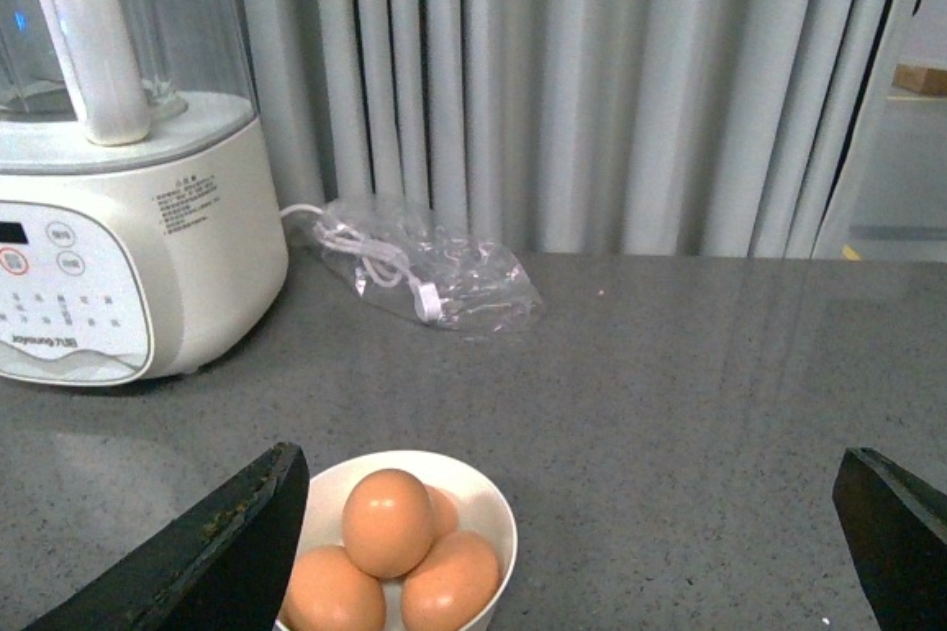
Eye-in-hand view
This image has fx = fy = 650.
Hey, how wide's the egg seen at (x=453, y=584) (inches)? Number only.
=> 1.3
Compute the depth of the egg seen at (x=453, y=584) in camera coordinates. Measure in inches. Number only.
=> 11.3
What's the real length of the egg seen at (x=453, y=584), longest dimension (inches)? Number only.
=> 2.0
